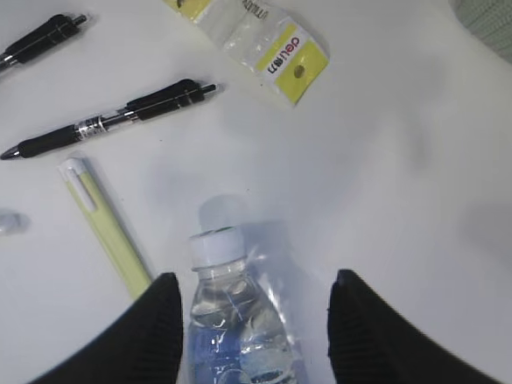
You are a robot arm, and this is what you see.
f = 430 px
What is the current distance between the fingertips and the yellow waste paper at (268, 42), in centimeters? 17.8 cm
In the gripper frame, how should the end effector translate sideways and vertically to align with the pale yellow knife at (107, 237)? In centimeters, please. Left by 9.0 cm / down by 6.6 cm
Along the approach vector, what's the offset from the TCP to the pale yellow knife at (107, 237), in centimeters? 14.1 cm
